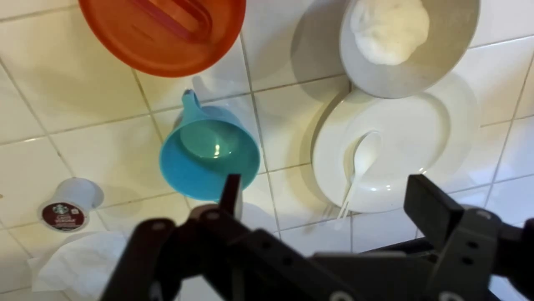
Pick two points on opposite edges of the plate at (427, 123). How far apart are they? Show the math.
Real size ≈ 20.9 cm
Edge pixels: (312, 161), (477, 132)
Apparent size = √((477 - 312)² + (161 - 132)²) = 168 px
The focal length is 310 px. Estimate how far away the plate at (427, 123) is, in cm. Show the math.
Distance from the camera = focal length · real size / apparent size = 310 · 20.9 / 168 = 38.6 cm
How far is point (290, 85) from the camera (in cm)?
33.3
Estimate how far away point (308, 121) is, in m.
0.362
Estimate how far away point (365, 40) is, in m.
0.303
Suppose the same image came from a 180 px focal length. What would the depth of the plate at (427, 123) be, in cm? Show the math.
Distance from the camera = focal length · real size / apparent size = 180 · 20.9 / 168 = 22.4 cm
